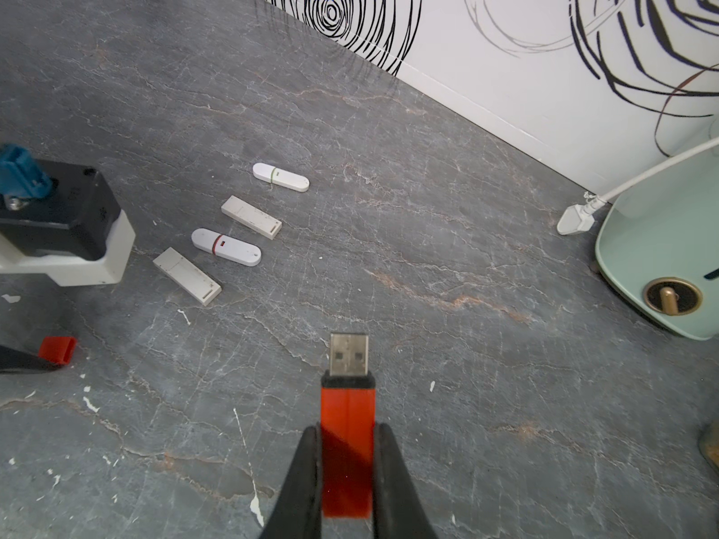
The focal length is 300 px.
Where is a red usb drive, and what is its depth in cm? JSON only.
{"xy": [347, 380], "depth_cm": 9.1}
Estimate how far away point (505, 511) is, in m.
0.218
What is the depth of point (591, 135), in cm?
44.2
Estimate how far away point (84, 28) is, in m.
0.377
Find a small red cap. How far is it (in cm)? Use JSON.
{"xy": [56, 349], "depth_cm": 20.4}
